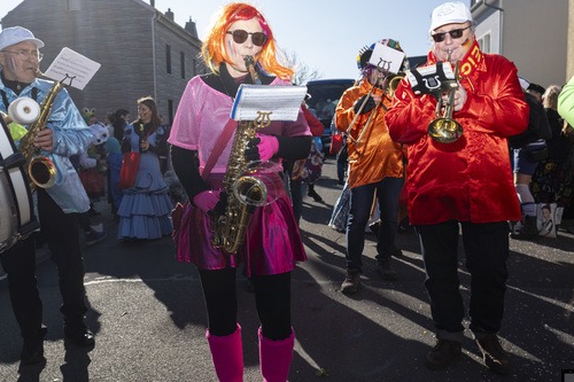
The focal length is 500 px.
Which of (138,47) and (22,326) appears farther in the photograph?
(138,47)

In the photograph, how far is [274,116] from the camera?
2162 millimetres

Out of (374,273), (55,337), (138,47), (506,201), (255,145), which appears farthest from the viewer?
(138,47)

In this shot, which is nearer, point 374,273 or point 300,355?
point 300,355

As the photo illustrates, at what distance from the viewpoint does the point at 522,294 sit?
4.21 m

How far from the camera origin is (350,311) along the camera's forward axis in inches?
153

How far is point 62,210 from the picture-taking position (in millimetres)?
3274

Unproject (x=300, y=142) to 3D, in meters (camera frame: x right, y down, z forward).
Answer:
(0.06, -0.24, 2.44)

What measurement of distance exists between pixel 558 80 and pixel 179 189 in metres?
16.6

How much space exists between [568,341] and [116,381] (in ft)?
9.37

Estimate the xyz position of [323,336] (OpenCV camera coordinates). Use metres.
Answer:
(0.25, 1.01, 3.47)

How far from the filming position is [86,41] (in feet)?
85.4

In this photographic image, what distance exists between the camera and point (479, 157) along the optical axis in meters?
2.76

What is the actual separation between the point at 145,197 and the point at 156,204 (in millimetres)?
192

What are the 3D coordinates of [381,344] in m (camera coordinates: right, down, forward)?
(0.62, 1.02, 3.32)

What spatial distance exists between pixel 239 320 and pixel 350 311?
0.86 metres

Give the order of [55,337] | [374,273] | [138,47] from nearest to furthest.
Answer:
[55,337]
[374,273]
[138,47]

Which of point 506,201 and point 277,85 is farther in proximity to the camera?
point 506,201

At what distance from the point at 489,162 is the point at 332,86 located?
17.3 meters

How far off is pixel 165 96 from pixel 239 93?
87.4 feet

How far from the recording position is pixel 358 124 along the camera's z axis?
170 inches

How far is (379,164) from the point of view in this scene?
418 centimetres

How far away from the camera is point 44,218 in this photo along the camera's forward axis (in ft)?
10.7
